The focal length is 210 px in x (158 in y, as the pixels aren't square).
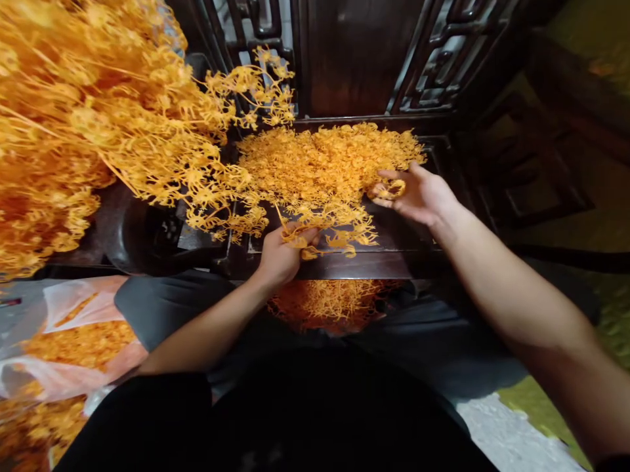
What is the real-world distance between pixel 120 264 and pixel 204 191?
0.15 meters

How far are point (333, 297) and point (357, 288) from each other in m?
0.07

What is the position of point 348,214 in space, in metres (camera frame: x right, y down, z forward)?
(0.048, -0.041, 0.306)

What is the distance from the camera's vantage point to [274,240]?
0.29 m

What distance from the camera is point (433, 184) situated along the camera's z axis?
312 millimetres

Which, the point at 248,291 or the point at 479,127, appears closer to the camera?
the point at 248,291

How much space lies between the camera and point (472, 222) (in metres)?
0.29

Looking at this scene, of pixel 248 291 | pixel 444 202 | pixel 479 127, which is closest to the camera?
pixel 248 291

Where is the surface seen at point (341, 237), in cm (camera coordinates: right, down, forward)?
(3.7, 0.4, 29.7)

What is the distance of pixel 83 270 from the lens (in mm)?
502

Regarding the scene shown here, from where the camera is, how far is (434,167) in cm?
54.9

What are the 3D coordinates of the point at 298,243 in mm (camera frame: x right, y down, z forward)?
(-22, 13, 265)

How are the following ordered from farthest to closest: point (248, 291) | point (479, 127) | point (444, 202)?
point (479, 127) → point (444, 202) → point (248, 291)

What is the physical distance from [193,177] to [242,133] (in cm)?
45.3

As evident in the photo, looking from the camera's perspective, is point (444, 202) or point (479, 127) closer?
point (444, 202)

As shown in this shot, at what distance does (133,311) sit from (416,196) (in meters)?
0.51

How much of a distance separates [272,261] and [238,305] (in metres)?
0.09

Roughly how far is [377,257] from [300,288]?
26.2cm

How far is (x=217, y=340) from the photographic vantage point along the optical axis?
0.27 metres

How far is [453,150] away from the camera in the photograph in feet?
1.76

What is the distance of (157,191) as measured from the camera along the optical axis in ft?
0.58

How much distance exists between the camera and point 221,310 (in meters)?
0.27
